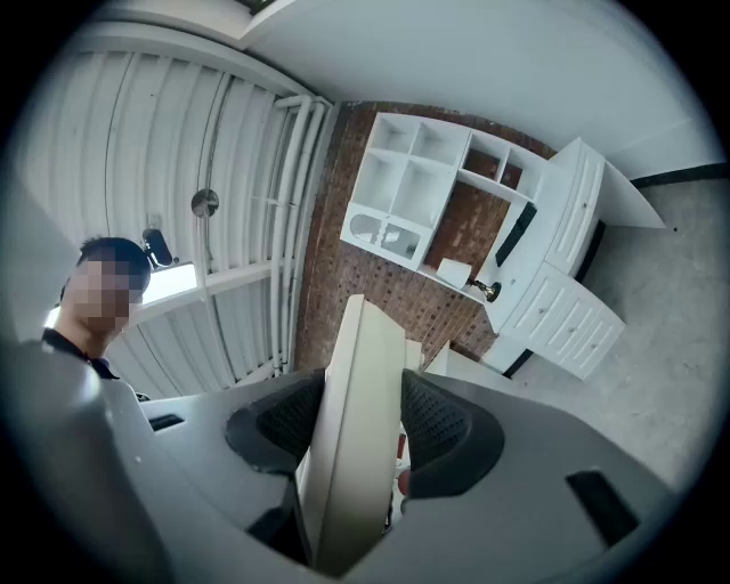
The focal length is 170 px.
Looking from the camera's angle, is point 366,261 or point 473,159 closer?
point 473,159

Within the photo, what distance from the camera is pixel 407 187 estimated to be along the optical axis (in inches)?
46.33

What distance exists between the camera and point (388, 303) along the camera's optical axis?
1.711 metres

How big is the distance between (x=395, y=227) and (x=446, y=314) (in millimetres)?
906

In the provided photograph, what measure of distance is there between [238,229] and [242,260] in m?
0.336

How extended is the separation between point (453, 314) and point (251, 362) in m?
3.003

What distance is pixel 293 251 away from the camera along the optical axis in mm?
1851

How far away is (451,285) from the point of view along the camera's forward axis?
104.3 centimetres

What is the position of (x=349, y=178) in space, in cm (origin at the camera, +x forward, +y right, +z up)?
(146.4, -15.3, 106.5)

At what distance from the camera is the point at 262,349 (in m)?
2.571

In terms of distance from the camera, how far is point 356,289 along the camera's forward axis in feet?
5.964

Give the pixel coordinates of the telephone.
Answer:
(354, 421)

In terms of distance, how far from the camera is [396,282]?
1603mm

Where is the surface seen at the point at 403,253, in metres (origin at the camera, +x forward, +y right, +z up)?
(1.167, 0.259, 0.258)

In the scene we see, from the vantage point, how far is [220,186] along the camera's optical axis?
108.7cm

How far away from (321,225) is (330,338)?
1.433m

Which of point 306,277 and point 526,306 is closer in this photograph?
point 526,306

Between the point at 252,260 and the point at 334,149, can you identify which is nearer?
the point at 334,149
